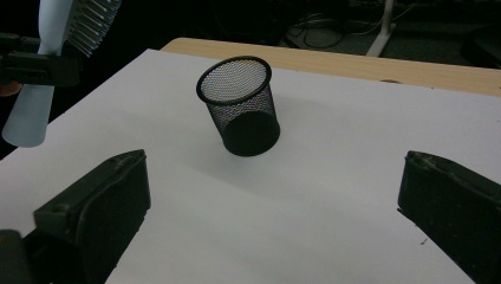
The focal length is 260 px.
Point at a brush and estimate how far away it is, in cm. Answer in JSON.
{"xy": [54, 26], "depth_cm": 17.1}
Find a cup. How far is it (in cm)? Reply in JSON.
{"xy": [240, 107], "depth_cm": 27.9}
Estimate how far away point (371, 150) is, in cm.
31.0
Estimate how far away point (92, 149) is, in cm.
42.2
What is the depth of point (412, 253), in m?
0.230
